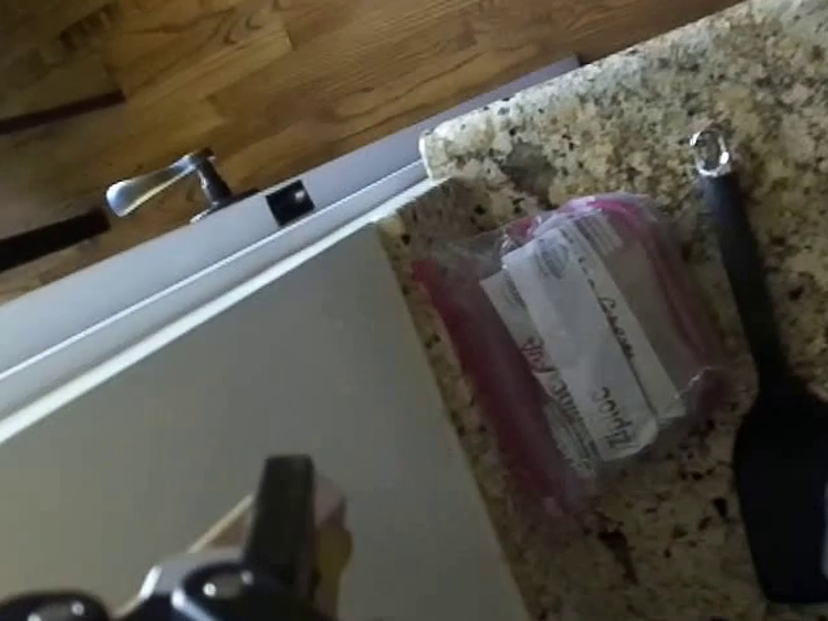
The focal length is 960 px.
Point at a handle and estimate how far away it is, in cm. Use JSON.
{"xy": [717, 179], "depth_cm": 60.5}
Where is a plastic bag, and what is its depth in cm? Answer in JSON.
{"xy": [578, 323], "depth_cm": 61.0}
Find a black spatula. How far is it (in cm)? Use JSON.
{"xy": [798, 438], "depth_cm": 65.1}
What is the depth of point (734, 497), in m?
0.69
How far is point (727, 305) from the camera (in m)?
0.64
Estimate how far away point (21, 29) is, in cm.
193.0
